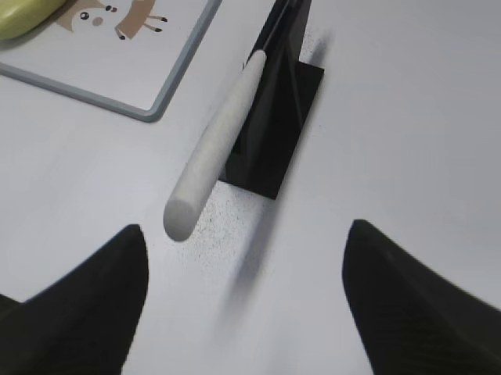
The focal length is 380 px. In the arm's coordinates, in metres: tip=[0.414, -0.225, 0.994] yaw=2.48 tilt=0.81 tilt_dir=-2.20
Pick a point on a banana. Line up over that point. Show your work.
Banana: at (21, 16)
Where the gripper would land: (253, 300)
Offset right in the image ≈ -0.231 m
Offset up in the image ≈ 0.277 m
Image right, in the arm's axes = (cos(yaw), sin(yaw)) = (cos(2.48), sin(2.48)) = (-0.789, 0.614)
Image up, in the arm's axes = (-sin(yaw), cos(yaw)) = (-0.614, -0.789)
Move = offset right * image right + offset up * image up = -0.231 * (-0.789, 0.614) + 0.277 * (-0.614, -0.789) = (0.012, -0.360) m
Goal = tip + move = (0.414, -0.225) + (0.012, -0.360) = (0.426, -0.585) m
Distance to move = sqrt(0.012^2 + (-0.360)^2) = 0.360 m
Lined up before moving (within 0.02 m)? 0.360 >= 0.02, so no
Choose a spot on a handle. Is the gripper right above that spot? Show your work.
Handle: at (189, 198)
Where the gripper would land: (253, 300)
Offset right in the image ≈ -0.031 m
Offset up in the image ≈ 0.040 m
Image right, in the arm's axes = (cos(yaw), sin(yaw)) = (cos(2.48), sin(2.48)) = (-0.789, 0.614)
Image up, in the arm's axes = (-sin(yaw), cos(yaw)) = (-0.614, -0.789)
Move = offset right * image right + offset up * image up = -0.031 * (-0.789, 0.614) + 0.040 * (-0.614, -0.789) = (0.000, -0.051) m
Goal = tip + move = (0.414, -0.225) + (0.000, -0.051) = (0.414, -0.276) m
Distance to move = sqrt(0.000^2 + (-0.051)^2) = 0.051 m
Lined up (within 0.02 m)? 0.051 >= 0.02, so no
